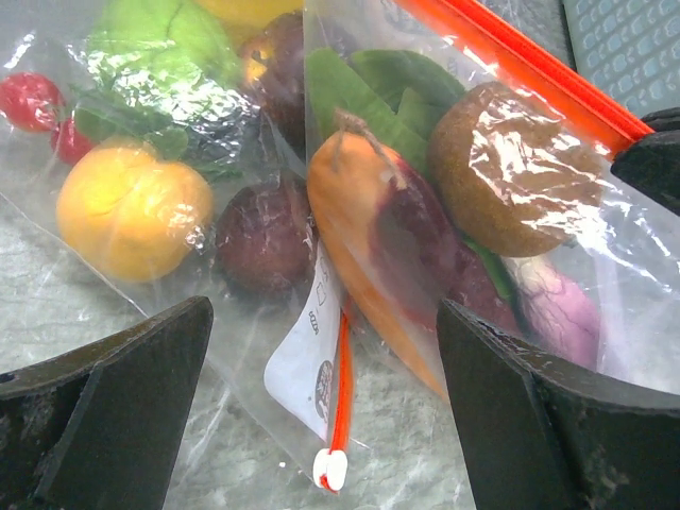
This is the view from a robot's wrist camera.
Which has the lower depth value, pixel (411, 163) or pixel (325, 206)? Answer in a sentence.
Pixel (411, 163) is in front.
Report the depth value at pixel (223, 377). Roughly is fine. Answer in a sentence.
It's roughly 0.22 meters from the lens.
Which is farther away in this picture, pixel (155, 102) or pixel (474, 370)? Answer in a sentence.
It's pixel (155, 102).
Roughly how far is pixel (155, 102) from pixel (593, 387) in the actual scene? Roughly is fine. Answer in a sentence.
That's roughly 0.19 meters.
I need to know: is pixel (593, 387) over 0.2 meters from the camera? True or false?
false
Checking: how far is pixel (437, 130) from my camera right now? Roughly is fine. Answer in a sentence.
The camera is 0.14 meters from pixel (437, 130).
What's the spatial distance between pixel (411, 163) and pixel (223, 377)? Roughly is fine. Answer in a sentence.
That's roughly 0.15 meters.
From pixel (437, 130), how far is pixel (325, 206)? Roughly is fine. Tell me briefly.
About 0.06 meters.
